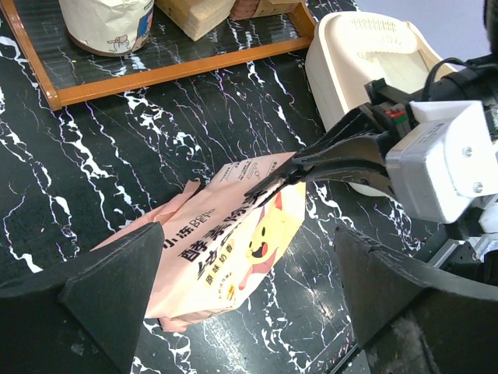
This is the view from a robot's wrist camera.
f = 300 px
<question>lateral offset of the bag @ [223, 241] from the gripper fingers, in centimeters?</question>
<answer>2.3 centimeters left</answer>
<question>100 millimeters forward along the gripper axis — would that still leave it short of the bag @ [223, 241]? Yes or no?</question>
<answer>no</answer>
